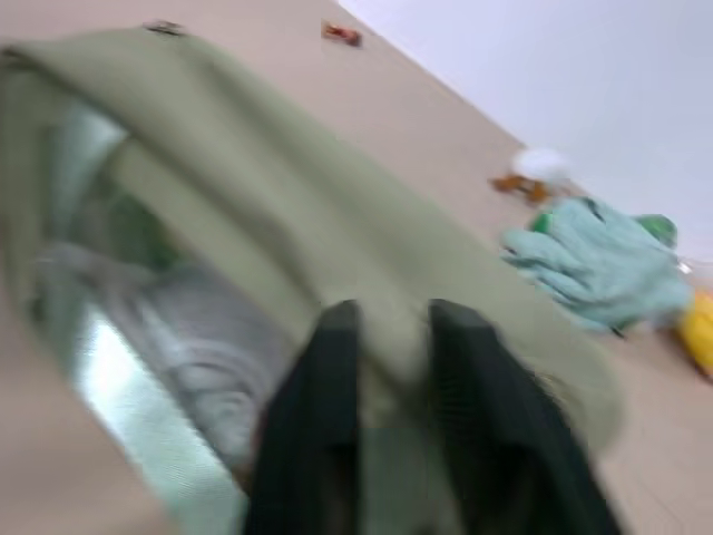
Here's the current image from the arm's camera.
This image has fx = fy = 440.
distance from camera to the point at (552, 405)? I need it in millimeters. Number only.
69

distance from camera to the point at (425, 398)? I need it in millimeters. Number only.
92

distance from camera to the point at (471, 60)? I need it in millimeters. Number only.
720

distance from camera to the point at (332, 38)? I need it in millimeters. Number only.
725

